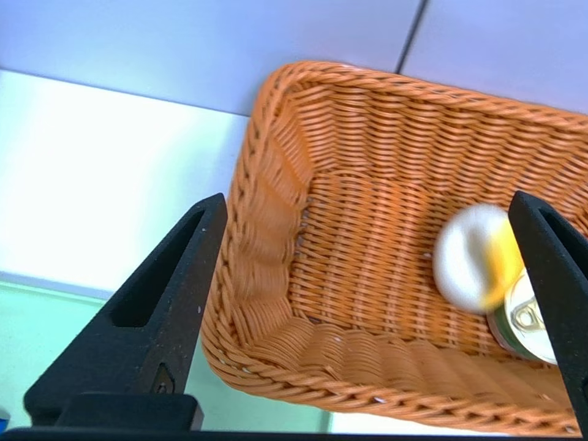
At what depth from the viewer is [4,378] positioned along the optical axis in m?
0.277

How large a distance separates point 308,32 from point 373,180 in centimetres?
12.1

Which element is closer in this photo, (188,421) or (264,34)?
(188,421)

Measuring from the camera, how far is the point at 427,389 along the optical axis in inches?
7.98

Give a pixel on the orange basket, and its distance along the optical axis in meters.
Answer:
(329, 380), 0.196 meters

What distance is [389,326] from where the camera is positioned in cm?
27.6

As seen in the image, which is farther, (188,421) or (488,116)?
(488,116)

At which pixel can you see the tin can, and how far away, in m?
[525,324], 0.242 m

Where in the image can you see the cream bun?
(470, 266)

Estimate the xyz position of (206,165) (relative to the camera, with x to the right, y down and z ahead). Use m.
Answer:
(-0.070, -0.045, 0.335)

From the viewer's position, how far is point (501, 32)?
0.209 m

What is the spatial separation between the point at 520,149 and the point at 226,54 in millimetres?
216

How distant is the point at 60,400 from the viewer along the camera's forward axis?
0.069 m

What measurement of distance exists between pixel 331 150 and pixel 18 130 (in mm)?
256

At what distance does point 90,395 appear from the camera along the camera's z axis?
0.222 feet

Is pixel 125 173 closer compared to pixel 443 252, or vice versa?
pixel 443 252

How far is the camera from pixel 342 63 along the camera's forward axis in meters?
0.258

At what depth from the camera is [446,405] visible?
0.624ft

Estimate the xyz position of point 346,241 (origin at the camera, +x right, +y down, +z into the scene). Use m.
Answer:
(0.040, 0.016, 0.296)

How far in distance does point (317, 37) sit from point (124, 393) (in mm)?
230
